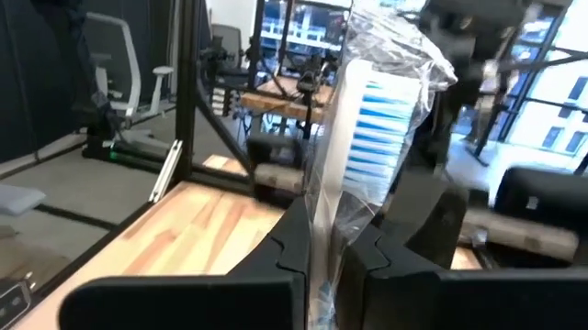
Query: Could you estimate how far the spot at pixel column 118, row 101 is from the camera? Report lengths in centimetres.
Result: about 226.8 centimetres
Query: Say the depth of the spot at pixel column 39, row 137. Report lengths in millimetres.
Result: about 2313 millimetres
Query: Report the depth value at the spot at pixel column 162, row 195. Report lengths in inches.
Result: about 26.4 inches
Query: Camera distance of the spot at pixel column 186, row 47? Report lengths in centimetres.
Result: about 62.8 centimetres
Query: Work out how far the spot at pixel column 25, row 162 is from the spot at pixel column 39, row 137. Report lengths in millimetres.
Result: about 256 millimetres
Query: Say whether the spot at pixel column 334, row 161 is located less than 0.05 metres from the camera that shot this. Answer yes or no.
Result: no
